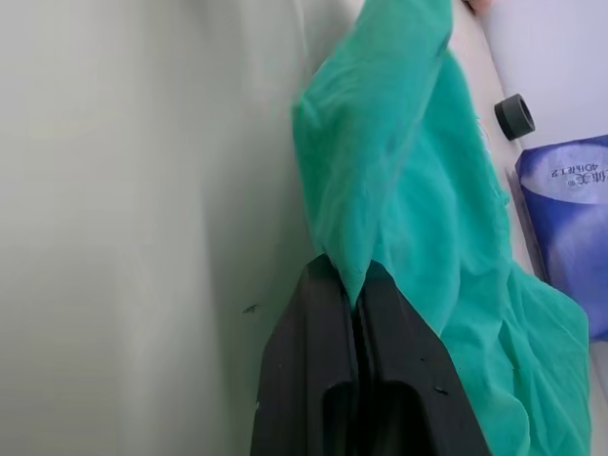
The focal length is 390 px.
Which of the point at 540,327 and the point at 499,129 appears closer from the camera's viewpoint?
the point at 540,327

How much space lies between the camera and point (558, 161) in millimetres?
477

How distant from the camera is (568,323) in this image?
0.29 meters

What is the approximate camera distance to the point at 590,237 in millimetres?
443

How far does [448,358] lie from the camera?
0.07m

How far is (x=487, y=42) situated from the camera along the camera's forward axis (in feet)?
2.33

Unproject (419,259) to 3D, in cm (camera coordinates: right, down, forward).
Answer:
(4.2, 1.2, 14.2)

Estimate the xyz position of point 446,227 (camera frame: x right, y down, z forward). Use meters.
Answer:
(0.056, 0.000, 0.151)

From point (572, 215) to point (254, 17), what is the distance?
1.471 ft

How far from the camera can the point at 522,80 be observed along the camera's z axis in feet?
2.18

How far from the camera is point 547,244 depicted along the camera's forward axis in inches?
18.42

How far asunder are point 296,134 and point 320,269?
0.04 metres

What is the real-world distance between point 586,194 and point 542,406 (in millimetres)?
336

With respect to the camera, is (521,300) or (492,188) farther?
(521,300)

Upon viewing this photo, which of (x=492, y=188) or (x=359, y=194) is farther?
(x=492, y=188)

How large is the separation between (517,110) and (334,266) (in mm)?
622

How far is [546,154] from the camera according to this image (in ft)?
1.59

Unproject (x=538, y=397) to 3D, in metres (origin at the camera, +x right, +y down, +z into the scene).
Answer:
(0.136, 0.099, 0.223)

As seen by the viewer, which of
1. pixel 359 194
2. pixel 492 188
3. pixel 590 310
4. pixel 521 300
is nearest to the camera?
pixel 359 194

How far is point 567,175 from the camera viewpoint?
1.539 ft

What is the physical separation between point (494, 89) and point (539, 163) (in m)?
0.21

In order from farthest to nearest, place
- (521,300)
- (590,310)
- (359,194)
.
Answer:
(590,310), (521,300), (359,194)

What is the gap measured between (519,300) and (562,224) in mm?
254
